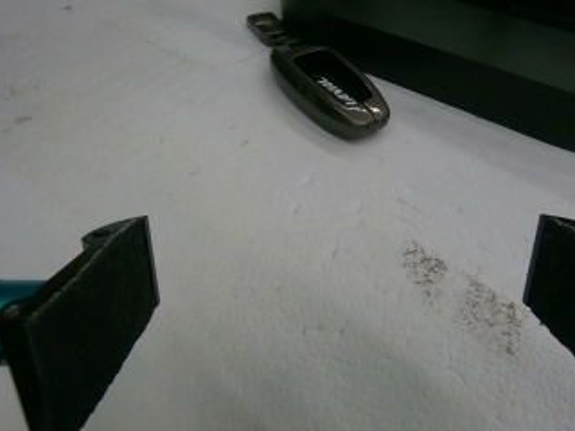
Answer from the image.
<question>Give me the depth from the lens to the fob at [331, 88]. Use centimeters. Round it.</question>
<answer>The fob at [331, 88] sits about 21 cm away.</answer>
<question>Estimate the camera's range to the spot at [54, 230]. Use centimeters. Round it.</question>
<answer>17 cm or so.</answer>
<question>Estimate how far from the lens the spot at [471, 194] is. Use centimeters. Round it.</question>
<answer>Somewhere near 18 cm.</answer>
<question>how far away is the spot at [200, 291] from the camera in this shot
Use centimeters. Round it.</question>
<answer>I'd say 15 cm.</answer>
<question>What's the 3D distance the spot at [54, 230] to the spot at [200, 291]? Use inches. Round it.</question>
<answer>Around 3 in, point to point.</answer>
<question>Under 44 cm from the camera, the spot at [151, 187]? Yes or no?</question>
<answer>yes</answer>
